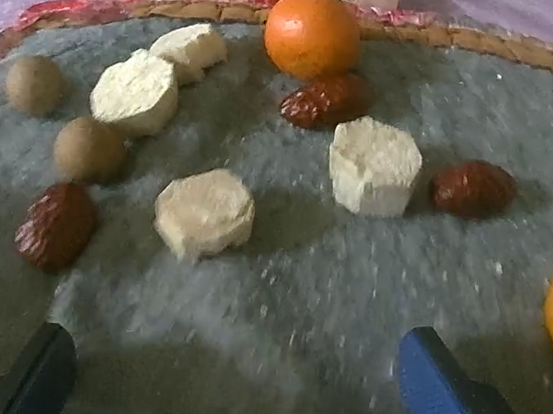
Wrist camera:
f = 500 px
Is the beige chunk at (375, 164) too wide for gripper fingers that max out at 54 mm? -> No
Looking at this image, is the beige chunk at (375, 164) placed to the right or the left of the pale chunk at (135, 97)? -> Right
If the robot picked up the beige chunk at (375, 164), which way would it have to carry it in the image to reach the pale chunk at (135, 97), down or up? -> Up
